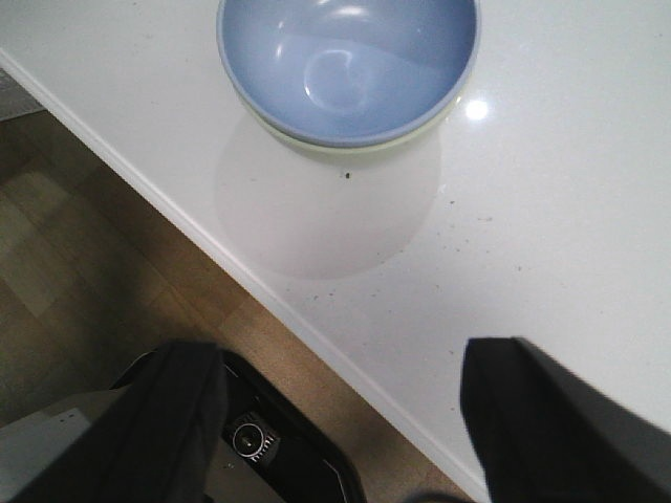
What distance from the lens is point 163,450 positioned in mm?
78

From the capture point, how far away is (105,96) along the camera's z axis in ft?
1.172

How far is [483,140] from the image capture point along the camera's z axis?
32.5 centimetres

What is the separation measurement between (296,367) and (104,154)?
752 millimetres

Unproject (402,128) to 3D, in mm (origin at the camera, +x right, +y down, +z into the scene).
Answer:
(34, -54, 250)

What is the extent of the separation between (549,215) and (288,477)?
30.46 inches

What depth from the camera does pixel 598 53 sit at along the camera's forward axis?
339 mm

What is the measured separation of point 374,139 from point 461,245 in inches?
3.68

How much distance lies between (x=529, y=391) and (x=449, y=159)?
0.807 ft

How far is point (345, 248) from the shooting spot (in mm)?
310

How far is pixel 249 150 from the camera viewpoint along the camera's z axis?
336 mm

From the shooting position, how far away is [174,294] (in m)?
1.095

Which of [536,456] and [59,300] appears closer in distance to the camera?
[536,456]

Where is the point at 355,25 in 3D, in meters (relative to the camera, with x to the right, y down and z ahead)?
(0.015, -0.136, 0.329)

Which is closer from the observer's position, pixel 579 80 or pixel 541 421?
pixel 541 421

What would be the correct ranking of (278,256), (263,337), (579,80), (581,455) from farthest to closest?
(263,337) → (579,80) → (278,256) → (581,455)

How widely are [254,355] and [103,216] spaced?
476mm

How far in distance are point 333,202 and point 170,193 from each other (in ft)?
0.345

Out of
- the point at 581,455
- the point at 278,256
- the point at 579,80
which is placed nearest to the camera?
the point at 581,455

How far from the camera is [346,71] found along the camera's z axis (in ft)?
1.091

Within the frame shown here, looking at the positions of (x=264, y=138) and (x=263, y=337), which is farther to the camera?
(x=263, y=337)

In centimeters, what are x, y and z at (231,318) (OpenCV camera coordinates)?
(-20.8, 16.3, 106.9)

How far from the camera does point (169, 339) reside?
3.497 ft
